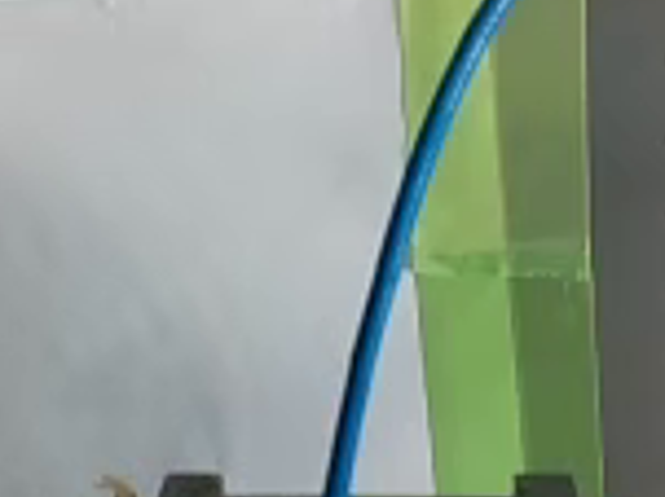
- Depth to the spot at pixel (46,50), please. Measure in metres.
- 0.403 metres
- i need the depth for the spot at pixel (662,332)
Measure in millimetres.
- 363 millimetres
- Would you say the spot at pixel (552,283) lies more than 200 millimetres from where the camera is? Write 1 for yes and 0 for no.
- 1
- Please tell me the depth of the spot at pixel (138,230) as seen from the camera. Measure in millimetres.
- 407 millimetres
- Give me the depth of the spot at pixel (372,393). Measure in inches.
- 15.5 inches
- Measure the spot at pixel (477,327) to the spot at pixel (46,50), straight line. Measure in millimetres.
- 152 millimetres
